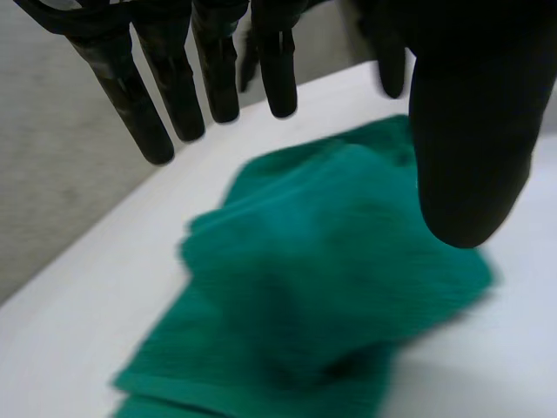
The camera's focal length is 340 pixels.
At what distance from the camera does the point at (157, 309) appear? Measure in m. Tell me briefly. The range from the camera to the point at (157, 309) is 0.308 m.
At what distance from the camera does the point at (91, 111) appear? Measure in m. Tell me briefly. The range from the camera to the point at (91, 111) is 0.673 m.
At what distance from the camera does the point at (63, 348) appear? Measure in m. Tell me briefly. The range from the camera to the point at (63, 348) is 0.333 m.
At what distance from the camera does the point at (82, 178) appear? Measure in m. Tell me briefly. The range from the camera to the point at (82, 178) is 0.654 m.
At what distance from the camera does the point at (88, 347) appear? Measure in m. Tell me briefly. The range from the camera to the point at (88, 347) is 0.315 m.
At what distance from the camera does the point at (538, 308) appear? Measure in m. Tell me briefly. The range from the camera to the point at (538, 308) is 0.164 m.
